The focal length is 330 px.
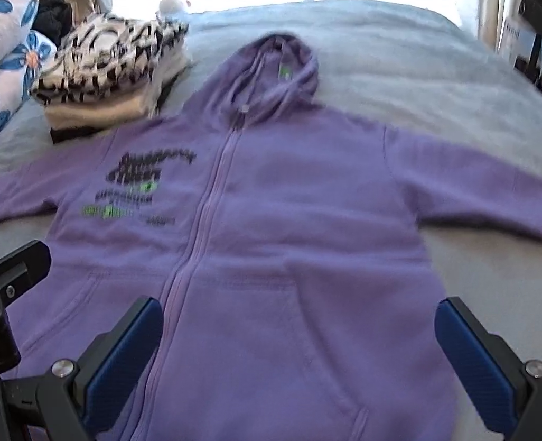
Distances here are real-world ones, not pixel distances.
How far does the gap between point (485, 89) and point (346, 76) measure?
317 millimetres

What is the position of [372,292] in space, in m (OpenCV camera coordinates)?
(0.091, 0.066, 0.279)

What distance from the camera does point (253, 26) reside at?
857 millimetres

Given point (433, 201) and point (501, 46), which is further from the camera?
point (501, 46)

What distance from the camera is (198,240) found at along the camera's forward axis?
14.19 inches

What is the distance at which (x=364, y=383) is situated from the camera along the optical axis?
8.92 inches

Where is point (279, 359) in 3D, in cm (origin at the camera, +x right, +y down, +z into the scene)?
(0.5, 11.6, 25.4)

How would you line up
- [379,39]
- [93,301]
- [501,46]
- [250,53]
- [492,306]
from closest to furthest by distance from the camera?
[492,306] → [93,301] → [250,53] → [379,39] → [501,46]

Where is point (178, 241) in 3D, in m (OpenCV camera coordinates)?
(-0.106, 0.024, 0.361)

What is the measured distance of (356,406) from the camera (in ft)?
0.698

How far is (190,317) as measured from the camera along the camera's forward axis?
0.934 ft

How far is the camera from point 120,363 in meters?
0.081

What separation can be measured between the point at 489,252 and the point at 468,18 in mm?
1204

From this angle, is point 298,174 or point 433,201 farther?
point 298,174

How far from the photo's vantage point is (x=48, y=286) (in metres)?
0.318

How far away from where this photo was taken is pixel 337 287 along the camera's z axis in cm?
29.0

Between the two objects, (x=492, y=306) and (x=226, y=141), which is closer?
(x=492, y=306)

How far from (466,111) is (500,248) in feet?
1.054

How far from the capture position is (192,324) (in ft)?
0.917

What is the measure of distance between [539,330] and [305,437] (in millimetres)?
257

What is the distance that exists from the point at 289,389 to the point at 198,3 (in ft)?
5.019

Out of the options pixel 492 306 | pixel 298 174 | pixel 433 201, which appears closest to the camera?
pixel 492 306

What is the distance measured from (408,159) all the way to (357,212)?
13.0 cm
